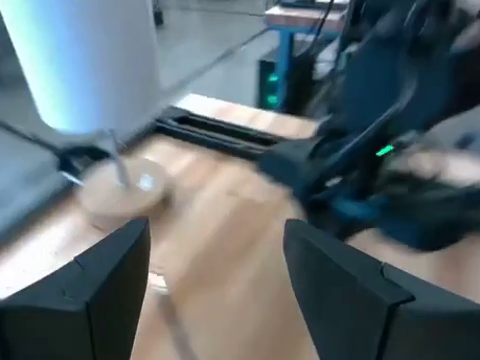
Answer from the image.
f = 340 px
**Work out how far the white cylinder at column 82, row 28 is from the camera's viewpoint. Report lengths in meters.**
0.317 m

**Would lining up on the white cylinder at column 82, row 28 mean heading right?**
Nope

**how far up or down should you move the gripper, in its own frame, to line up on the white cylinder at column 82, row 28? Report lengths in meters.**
Up 0.078 m

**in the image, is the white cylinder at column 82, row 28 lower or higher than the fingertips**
Higher

